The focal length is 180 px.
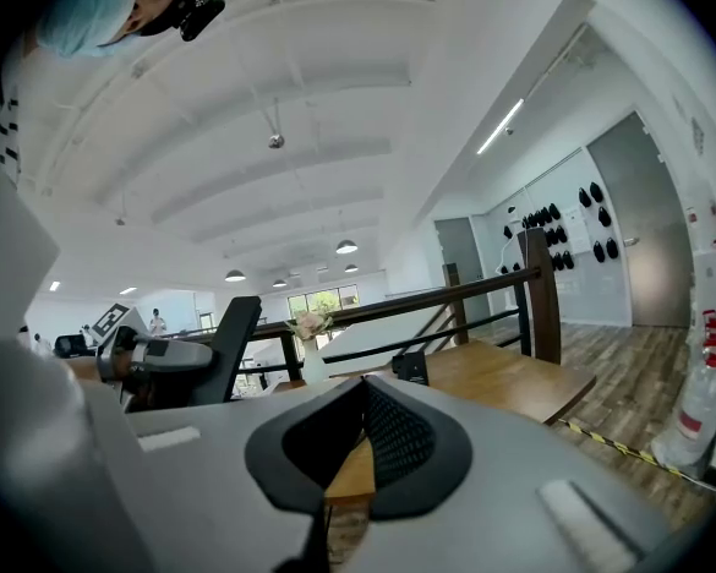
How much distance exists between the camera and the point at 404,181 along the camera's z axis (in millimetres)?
3312

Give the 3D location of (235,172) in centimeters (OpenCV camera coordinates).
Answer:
(-269.8, -251.4, 326.9)

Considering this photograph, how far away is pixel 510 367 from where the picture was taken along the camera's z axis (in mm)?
530

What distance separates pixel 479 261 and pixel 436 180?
273.2cm

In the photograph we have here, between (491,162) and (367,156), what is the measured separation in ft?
8.832

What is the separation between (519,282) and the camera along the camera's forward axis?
102.1cm

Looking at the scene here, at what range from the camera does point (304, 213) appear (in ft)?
17.344

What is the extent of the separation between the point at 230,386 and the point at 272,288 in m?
7.819

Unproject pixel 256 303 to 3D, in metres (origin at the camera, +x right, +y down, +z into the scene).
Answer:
(-0.122, 0.020, 0.207)

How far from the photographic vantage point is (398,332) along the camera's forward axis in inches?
100.81

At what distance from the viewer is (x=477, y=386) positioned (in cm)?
51.0

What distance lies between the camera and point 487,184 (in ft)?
10.984

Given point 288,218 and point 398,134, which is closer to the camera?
point 398,134

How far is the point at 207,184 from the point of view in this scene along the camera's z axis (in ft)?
10.697

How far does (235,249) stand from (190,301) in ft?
9.699

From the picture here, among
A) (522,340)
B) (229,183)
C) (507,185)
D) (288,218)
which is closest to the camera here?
(522,340)

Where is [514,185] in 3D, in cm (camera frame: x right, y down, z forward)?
(313.7, -204.4, 276.3)

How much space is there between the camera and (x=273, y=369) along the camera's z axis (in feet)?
3.268

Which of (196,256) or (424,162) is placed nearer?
(424,162)

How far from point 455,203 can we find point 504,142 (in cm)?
176.3

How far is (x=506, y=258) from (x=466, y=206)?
1.593m

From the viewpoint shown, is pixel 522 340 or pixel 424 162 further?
pixel 424 162

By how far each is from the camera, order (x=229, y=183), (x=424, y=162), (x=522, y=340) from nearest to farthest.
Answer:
(x=522, y=340) → (x=424, y=162) → (x=229, y=183)
